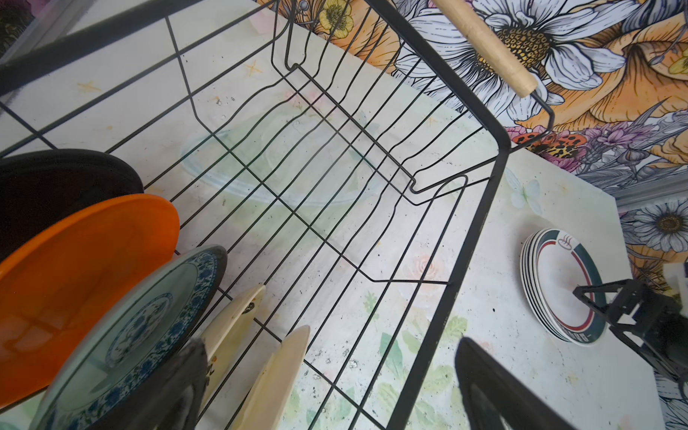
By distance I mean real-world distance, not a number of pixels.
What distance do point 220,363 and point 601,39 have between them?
651 mm

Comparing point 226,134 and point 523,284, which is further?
point 523,284

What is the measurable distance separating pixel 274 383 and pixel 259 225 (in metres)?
0.178

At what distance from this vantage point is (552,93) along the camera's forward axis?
0.480 meters

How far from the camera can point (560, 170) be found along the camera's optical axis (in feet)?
2.030

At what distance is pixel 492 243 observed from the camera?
466mm

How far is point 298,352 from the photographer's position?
0.195m

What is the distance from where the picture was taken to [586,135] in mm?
554

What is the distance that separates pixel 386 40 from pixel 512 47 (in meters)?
0.202

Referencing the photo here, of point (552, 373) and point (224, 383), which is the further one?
point (552, 373)

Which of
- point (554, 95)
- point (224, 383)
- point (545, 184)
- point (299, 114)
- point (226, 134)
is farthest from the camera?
point (545, 184)

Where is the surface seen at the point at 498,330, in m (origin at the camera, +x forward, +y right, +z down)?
(0.419, 0.245, 0.172)

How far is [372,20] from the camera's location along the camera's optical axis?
410 mm

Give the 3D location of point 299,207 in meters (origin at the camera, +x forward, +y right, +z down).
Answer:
(0.335, -0.061, -0.010)

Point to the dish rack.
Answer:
(482, 211)

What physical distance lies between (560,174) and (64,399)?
84.4 centimetres

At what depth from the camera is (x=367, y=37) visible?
0.435 m

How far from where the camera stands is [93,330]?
12.6 cm
